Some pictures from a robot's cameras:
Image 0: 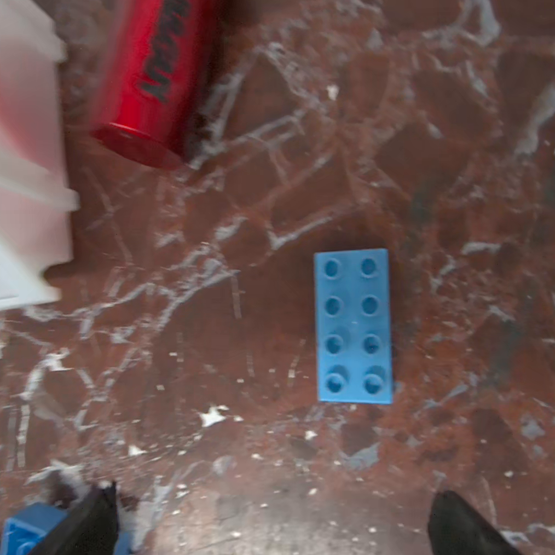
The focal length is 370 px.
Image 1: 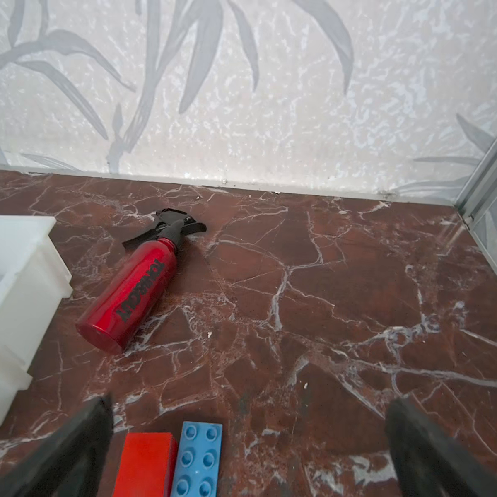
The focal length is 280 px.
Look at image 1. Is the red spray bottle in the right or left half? left
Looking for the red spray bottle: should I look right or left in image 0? left
